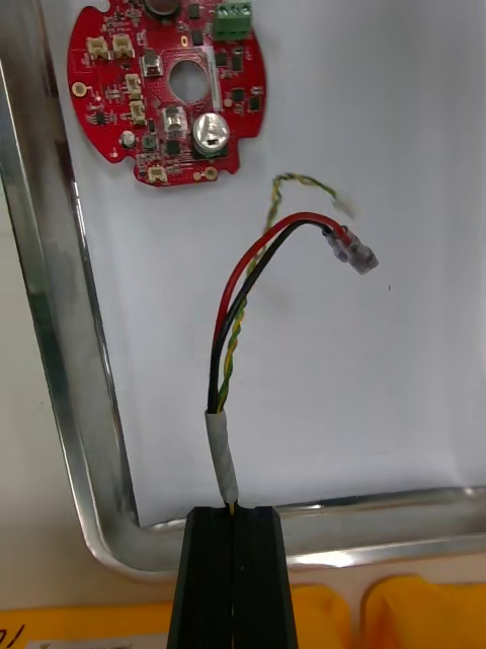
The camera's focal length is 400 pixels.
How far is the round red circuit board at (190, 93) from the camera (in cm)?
18.7
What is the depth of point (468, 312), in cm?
21.7
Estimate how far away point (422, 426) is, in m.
0.231
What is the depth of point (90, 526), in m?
0.213
